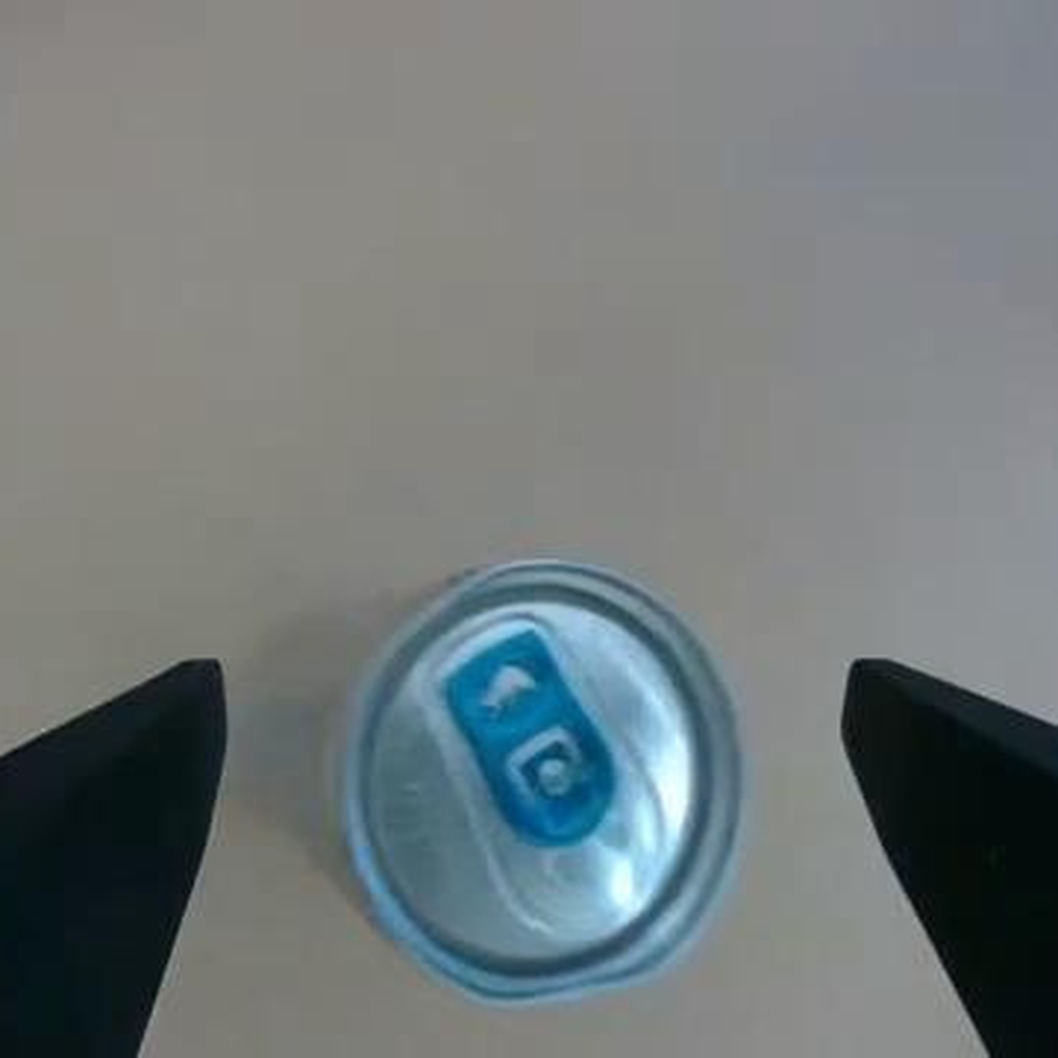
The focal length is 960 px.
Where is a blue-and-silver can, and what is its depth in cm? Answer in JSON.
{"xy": [542, 750], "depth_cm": 10.9}
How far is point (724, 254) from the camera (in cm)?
29.4
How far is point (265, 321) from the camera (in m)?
0.248
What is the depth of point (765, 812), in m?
0.286
